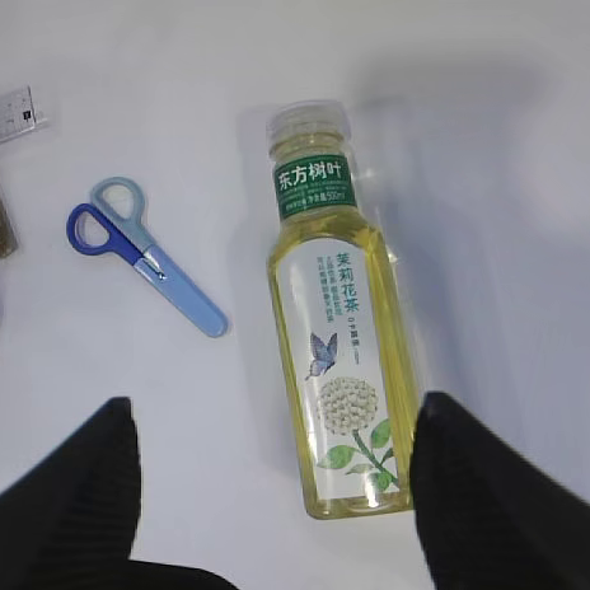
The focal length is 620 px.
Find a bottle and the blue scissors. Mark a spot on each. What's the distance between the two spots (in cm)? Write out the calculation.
Bottle: pixel (333, 291), depth ~ 29.0 cm
Blue scissors: pixel (130, 240), depth ~ 37.9 cm
Difference across the image ~ 12.0 cm
Depth difference = 37.9 - 29.0 = 8.9 cm
Straight-line distance = sqrt(difference across the image**2 + depth difference**2) = sqrt(12.0**2 + 8.9**2) = 14.9 cm
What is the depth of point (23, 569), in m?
0.068
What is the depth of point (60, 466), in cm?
9.0
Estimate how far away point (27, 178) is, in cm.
40.7
